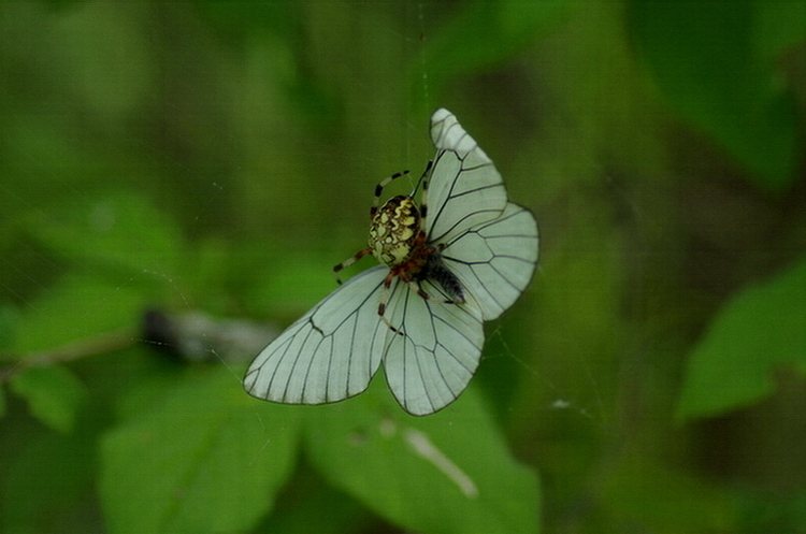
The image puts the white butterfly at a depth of 16.0 centimeters.
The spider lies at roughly 15.5 centimeters from the camera.
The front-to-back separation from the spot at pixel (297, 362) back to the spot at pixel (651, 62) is 3.8 centimeters.
